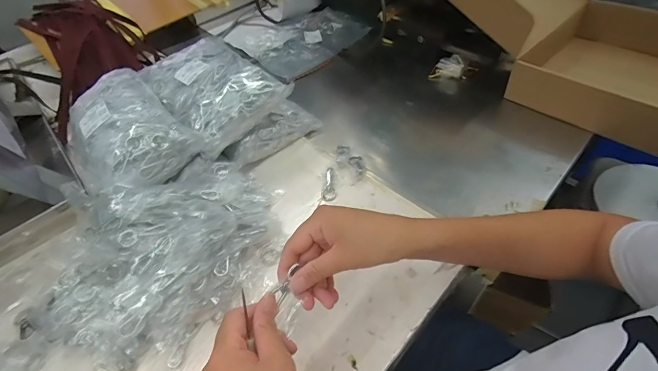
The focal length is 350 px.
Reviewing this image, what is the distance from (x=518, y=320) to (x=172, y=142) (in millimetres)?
751

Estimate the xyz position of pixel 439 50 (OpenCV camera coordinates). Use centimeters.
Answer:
(24.8, -30.2, 79.4)

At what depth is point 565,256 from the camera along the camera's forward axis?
39.8 cm

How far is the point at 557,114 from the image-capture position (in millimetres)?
639

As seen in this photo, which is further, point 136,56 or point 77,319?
point 136,56

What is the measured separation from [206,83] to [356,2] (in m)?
0.598

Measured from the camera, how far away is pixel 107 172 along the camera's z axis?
0.478m

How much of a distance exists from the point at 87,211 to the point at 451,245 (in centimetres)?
44.9

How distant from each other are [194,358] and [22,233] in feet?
1.236

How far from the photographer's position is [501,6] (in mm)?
546

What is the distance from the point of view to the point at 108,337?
41.3 cm

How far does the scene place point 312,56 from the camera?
2.775 ft

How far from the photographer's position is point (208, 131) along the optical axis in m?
0.541

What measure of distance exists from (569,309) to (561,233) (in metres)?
0.408

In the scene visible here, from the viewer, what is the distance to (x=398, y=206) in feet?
1.800

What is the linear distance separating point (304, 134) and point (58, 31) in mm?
706

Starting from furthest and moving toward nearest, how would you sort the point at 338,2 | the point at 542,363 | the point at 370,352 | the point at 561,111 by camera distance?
1. the point at 338,2
2. the point at 561,111
3. the point at 370,352
4. the point at 542,363

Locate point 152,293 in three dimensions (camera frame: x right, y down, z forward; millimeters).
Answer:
(-197, 121, 394)

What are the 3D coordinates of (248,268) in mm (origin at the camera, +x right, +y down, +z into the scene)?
(-112, 114, 489)

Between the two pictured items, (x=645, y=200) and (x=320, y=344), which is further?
(x=645, y=200)

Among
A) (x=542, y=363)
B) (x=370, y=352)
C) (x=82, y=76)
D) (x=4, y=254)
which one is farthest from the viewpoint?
(x=82, y=76)

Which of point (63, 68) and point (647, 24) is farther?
point (63, 68)

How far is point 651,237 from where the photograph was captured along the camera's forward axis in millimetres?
327
